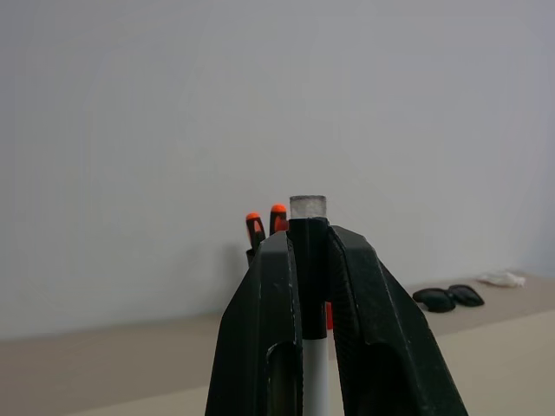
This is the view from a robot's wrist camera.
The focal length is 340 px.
What is the true 3D distance from the spot at (512,22) to the spot at (287,282)? 0.983 meters
Tell me how far into the scene the spot at (506,139) sits, measured from the camera. 0.779 meters
Give the depth of the spot at (512,22) relative to the camera. 0.767 meters
Distance between the spot at (506,139) and the spot at (210,271) please 0.726 meters
